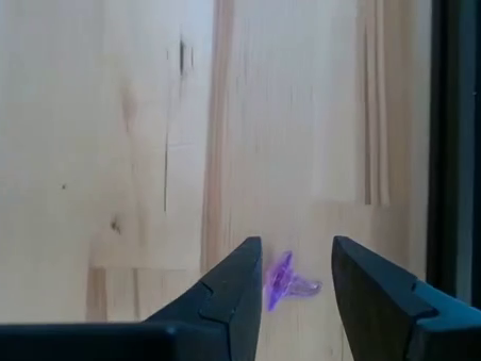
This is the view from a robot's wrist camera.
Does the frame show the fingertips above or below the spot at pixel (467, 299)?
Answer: above
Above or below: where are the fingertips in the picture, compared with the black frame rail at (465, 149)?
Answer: below
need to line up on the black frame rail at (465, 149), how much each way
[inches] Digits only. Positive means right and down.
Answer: (2.8, -0.9)
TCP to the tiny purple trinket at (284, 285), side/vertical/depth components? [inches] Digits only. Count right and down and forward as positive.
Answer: (-0.2, 1.2, 1.0)
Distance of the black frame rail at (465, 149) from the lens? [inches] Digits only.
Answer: 5.6
